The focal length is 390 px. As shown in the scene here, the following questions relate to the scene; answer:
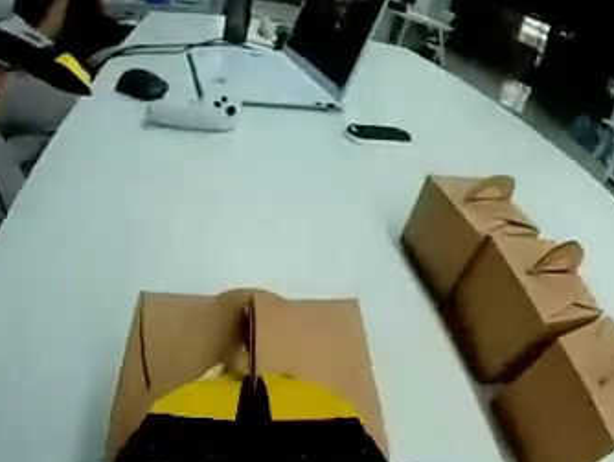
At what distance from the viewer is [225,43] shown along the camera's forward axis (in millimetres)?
919

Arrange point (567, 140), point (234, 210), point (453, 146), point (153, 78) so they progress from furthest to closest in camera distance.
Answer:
point (567, 140) → point (453, 146) → point (153, 78) → point (234, 210)

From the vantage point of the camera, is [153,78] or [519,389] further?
[153,78]

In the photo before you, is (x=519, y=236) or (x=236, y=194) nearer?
(x=519, y=236)

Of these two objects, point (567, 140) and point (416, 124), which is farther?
point (567, 140)

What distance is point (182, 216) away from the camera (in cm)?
36.1

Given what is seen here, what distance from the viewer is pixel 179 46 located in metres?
0.833

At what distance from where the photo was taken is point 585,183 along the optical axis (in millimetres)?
771

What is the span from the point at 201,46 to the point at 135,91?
0.375m

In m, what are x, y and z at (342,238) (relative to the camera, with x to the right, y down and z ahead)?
(0.037, 0.008, 0.393)

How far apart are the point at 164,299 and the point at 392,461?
0.612 feet

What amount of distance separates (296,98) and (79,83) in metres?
0.445

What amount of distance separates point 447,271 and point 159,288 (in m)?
0.253

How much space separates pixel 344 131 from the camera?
597mm

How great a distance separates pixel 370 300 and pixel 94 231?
254 millimetres

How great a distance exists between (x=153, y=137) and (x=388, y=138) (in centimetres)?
36.2

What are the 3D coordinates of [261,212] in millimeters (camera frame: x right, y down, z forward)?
(-46, -19, 397)

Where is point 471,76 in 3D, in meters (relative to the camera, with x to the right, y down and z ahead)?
(2.479, -2.163, 4.995)

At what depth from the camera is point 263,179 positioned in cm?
44.7

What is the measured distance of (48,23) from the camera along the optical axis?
0.949 m

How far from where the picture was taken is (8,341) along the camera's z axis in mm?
205

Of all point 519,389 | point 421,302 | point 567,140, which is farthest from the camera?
point 567,140

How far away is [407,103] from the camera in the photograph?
0.844m
